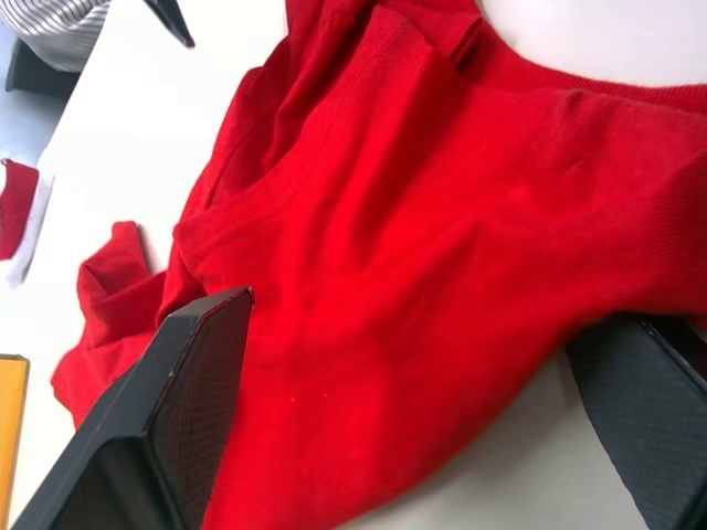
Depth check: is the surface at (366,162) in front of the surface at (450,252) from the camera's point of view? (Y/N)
N
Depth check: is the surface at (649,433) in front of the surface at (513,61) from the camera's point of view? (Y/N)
Y
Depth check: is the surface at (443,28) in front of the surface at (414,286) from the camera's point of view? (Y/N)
N
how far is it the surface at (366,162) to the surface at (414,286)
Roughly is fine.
41 millimetres
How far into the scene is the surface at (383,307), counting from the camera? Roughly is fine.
100 millimetres
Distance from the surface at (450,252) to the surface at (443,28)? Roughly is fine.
69 millimetres
